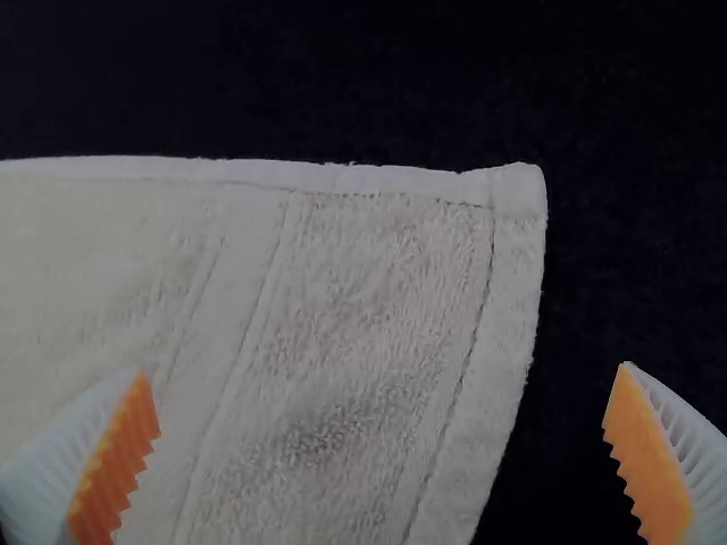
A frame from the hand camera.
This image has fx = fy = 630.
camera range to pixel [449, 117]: 16.4 cm
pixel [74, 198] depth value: 19.5 cm
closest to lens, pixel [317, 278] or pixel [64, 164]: pixel [317, 278]
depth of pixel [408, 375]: 13.8 cm
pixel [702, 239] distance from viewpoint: 13.2 cm
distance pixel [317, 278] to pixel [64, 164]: 12.2 cm
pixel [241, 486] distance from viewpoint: 13.8 cm
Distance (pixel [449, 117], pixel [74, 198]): 13.0 cm
